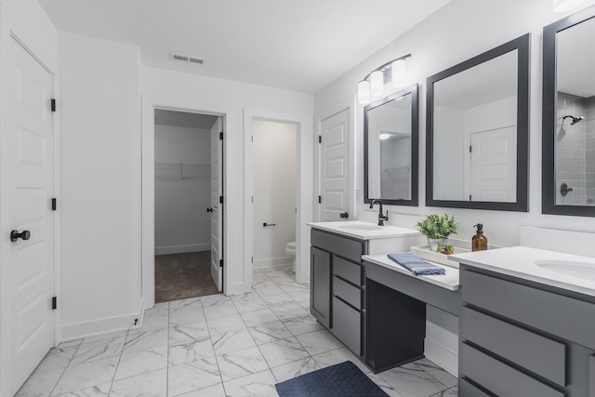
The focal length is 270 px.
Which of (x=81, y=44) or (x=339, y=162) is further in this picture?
(x=339, y=162)

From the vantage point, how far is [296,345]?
2.10 metres

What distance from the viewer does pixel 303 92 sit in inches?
138

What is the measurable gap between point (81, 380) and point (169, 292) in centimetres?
154

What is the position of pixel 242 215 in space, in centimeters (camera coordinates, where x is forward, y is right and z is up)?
(320, -64, -19)

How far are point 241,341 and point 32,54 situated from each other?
7.99ft

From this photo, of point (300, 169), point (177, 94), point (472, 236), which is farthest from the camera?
point (300, 169)

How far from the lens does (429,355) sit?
193 cm

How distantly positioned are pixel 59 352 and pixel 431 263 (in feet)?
8.75

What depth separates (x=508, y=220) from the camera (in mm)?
1519

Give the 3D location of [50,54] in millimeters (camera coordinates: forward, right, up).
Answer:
(2035, -1829, 1068)

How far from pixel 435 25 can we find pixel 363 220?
166 cm

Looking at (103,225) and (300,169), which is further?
(300,169)

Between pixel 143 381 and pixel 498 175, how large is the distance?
8.03 ft

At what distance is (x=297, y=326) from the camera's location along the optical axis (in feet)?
7.86

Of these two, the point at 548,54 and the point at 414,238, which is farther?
the point at 414,238

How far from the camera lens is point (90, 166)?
223 cm

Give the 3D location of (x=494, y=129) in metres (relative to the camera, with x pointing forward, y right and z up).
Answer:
(1.59, 1.14, 0.40)

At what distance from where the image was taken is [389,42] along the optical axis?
2352mm

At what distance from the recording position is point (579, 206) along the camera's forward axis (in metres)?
1.23

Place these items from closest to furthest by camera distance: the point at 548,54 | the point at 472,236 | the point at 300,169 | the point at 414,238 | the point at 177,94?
the point at 548,54 → the point at 472,236 → the point at 414,238 → the point at 177,94 → the point at 300,169

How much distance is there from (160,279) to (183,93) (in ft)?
7.97

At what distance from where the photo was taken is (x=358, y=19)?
2.04m
